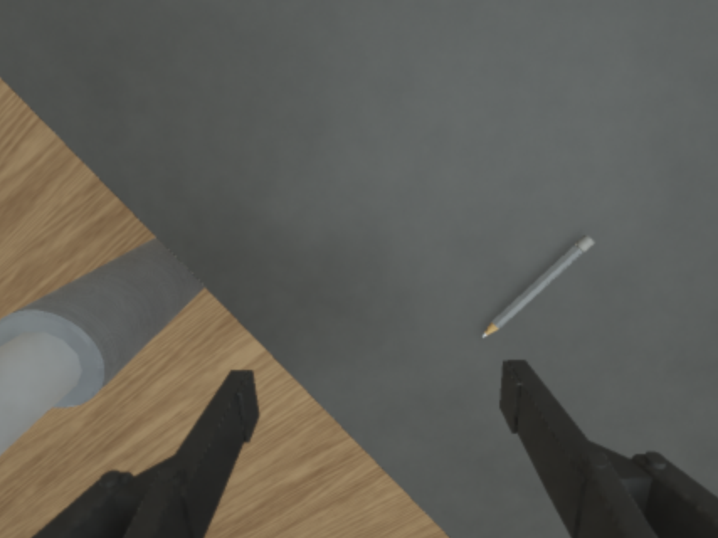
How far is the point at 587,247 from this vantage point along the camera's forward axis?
11.57 inches

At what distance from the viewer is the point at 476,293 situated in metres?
0.318

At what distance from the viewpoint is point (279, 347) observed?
33.9 cm

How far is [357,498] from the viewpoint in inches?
53.99

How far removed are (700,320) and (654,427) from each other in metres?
0.109

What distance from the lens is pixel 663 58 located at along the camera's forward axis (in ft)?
0.848

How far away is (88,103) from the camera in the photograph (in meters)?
0.280

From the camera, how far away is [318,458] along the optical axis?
1.316 metres

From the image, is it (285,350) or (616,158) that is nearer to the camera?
(616,158)

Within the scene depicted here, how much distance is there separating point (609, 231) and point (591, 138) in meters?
0.071

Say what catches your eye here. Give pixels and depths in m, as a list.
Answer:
- pencil (540, 283): 0.305 m

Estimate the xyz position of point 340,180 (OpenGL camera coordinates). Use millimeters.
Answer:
(-13, 63, -292)

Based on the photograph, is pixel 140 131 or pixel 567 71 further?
pixel 140 131

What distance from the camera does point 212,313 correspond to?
115.0 cm

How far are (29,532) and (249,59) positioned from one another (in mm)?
1937

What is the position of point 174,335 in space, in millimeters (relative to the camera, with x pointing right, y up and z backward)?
(-530, -191, -1177)

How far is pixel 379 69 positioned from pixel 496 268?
16.6 centimetres
